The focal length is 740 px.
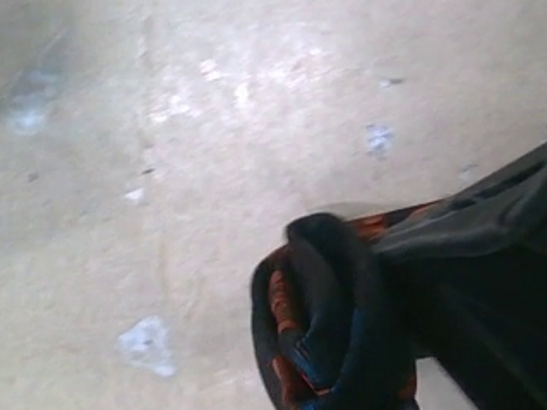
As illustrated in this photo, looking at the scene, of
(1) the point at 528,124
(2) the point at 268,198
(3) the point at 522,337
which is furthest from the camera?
(2) the point at 268,198

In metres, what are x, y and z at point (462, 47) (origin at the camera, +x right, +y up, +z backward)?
(0.044, 0.036, -0.170)

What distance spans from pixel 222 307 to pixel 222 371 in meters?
0.02

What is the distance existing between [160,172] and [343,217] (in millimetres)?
48

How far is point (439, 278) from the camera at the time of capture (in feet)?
0.45

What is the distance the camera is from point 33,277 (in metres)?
0.21

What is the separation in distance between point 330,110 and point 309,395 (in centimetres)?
7.9

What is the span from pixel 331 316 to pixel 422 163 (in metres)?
0.06

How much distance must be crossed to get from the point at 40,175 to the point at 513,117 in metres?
0.12

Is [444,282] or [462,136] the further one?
[462,136]

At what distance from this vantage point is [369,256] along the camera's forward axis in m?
0.15

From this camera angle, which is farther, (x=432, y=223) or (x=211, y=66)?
(x=211, y=66)

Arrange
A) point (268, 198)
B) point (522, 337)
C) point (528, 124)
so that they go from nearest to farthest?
1. point (522, 337)
2. point (528, 124)
3. point (268, 198)

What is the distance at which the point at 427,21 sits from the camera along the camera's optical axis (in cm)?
17.1

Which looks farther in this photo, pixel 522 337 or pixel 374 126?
pixel 374 126

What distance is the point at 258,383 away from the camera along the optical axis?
0.20m

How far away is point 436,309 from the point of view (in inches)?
5.67

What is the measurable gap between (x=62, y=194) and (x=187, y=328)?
0.05 metres

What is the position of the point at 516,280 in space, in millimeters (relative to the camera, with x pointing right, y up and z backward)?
(41, -12, -119)

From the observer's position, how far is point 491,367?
13.9 cm

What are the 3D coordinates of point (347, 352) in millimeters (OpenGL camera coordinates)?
(13, -26, -128)

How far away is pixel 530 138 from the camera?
0.17 m

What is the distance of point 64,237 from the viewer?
20.7 cm
